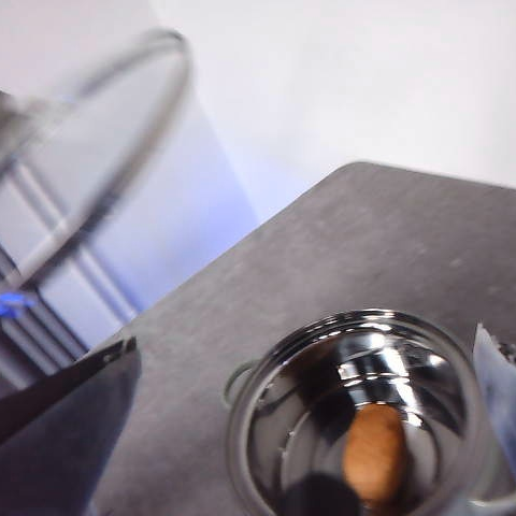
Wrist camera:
In the gripper's camera frame: up or down to point at the potato?
Judging by the wrist camera, the tool tip reaches alignment with the potato by moving down.
What lateral correction lines the TCP up with the potato?
In the left-right direction, the potato is displaced from the claw by 0.057 meters to the right.
How far forward along the tool axis does the potato sit relative to the gripper's fingertips?
The forward offset of the potato from the gripper's fingertips along the tool axis is 0.215 meters.
